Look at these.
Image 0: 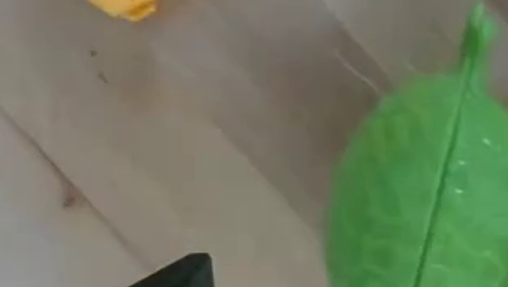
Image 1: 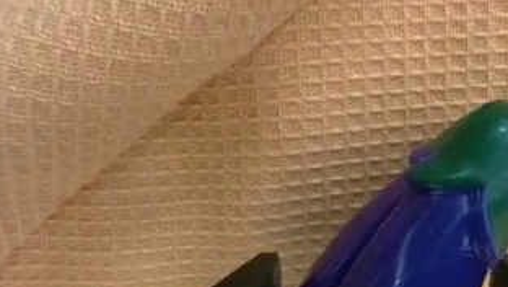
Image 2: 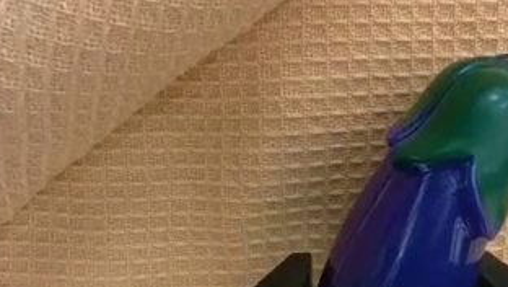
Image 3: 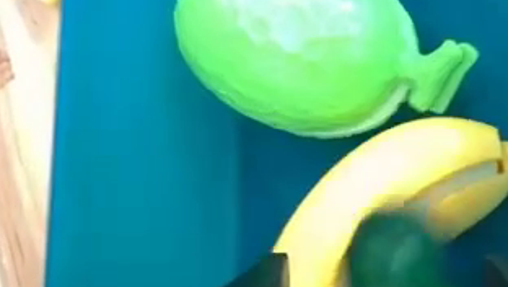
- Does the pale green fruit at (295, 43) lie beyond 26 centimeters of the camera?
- Nope.
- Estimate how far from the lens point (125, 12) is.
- 17.5 centimeters.
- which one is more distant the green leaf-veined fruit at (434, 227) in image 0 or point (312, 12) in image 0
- Point (312, 12) in image 0.
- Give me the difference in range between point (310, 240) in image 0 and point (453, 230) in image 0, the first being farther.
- 4.9 centimeters.
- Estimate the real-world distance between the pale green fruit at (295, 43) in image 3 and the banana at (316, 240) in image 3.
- 5.0 centimeters.
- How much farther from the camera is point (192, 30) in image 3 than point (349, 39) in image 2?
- 3.8 centimeters.
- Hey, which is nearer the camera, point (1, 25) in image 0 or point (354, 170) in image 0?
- Point (354, 170) in image 0.
